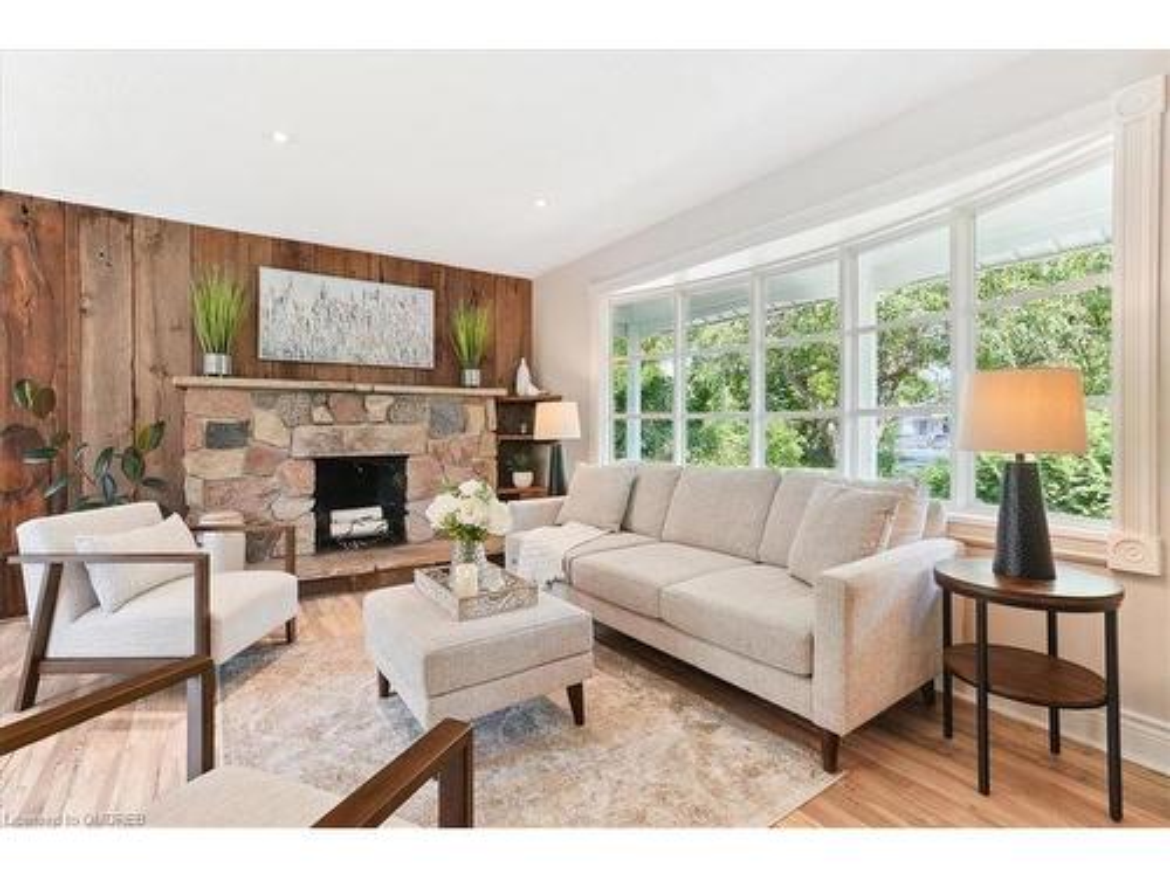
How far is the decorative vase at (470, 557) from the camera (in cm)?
217.3
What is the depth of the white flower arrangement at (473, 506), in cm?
213.3
